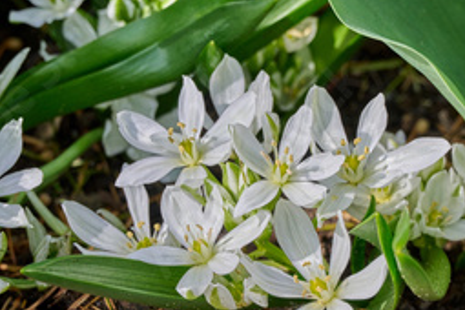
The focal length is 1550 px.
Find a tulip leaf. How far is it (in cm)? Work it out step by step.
Position in the image: (117, 279)
Opposite edges: (24, 267), (210, 305)
Span in the image = sqrt((210 - 24)**2 + (305 - 267)**2) = 190 px
True span ~ 5.3 cm
Distance = focal length * true span / span in the image = 1550 * 5.3 / 190 = 43.2 cm
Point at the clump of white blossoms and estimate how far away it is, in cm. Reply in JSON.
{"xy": [278, 196], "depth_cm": 44.3}
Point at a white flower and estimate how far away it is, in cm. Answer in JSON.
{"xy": [312, 279], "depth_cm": 42.7}
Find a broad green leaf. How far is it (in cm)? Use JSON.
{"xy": [141, 66], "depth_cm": 47.2}
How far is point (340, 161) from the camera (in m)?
0.430
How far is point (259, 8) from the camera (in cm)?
46.7
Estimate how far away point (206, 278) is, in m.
0.424
